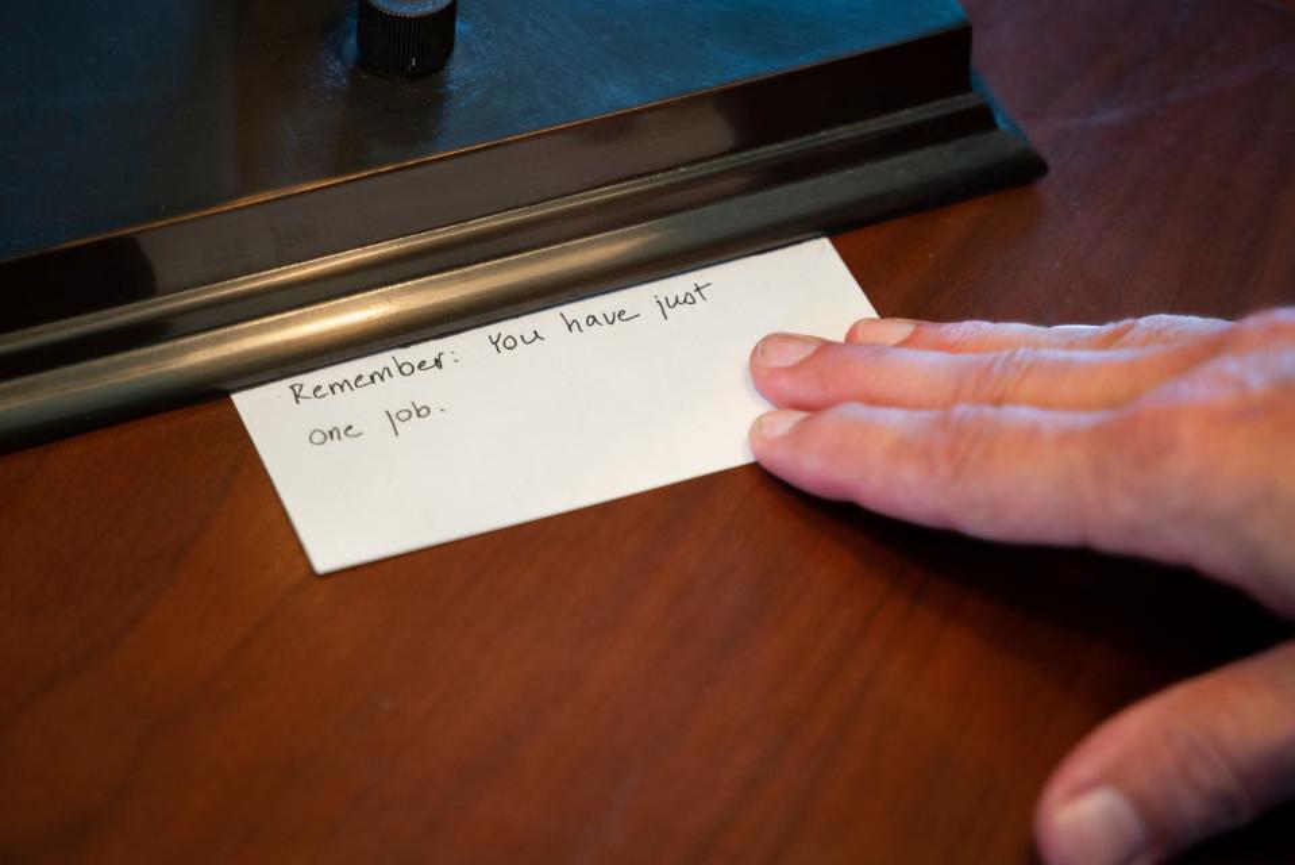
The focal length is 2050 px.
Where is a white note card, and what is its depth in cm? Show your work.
Pixel: (536, 407)
Edge pixels: (277, 488), (866, 299)
Size in pixels = √((866 − 277)² + (488 − 299)²) = 619 px
Actual size ≈ 12.4 cm
Depth = focal length × actual size ÷ size in pixels = 2050 × 12.4 ÷ 619 = 41.1 cm
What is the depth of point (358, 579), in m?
0.386
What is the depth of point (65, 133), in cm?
40.5
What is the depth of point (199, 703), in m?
0.369
